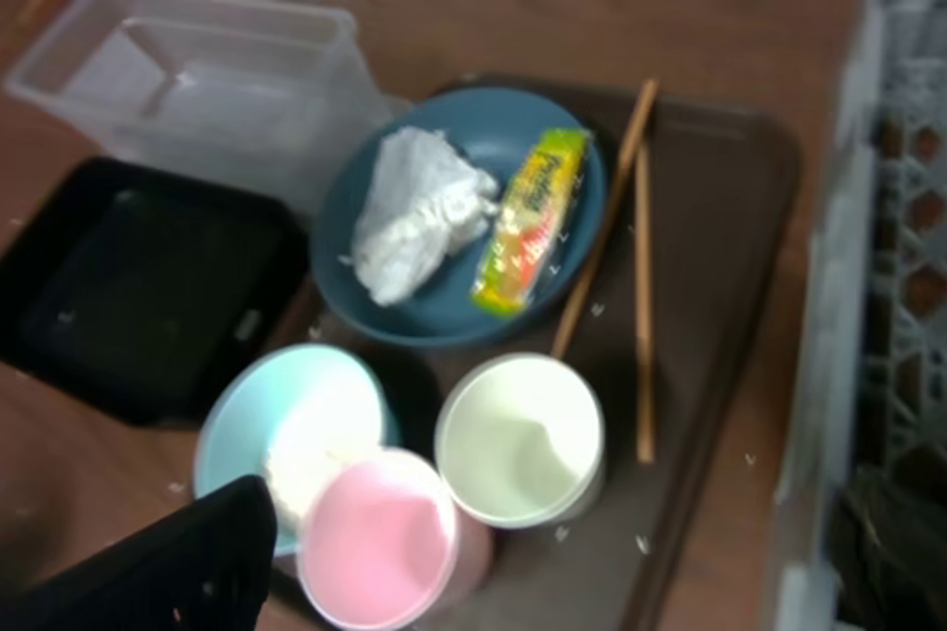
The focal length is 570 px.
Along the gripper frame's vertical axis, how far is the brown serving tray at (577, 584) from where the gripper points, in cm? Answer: You'd move 18.5 centimetres down.
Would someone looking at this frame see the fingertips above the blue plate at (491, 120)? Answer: No.
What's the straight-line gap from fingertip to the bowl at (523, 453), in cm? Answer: Around 23.5 centimetres, I'd say.
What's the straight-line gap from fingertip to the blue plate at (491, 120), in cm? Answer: Around 36.9 centimetres, I'd say.
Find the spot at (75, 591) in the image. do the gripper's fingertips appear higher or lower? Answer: In the image, the gripper's fingertips appear higher than the spot at (75, 591).
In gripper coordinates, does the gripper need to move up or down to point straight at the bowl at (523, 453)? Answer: The gripper should go down.
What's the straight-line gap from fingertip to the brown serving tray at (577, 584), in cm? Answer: Around 23.4 centimetres, I'd say.
